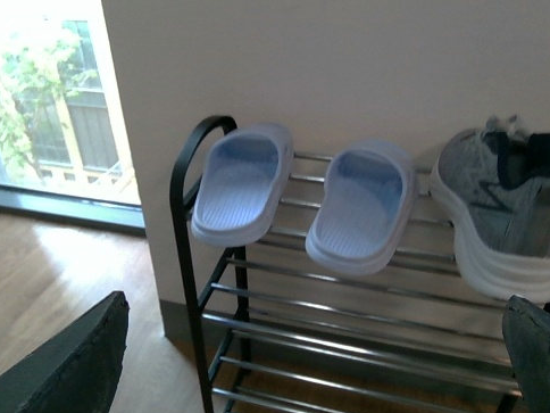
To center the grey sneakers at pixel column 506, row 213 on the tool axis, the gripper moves 184 mm to the right and 127 mm down.
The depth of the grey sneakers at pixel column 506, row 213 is 381 mm.
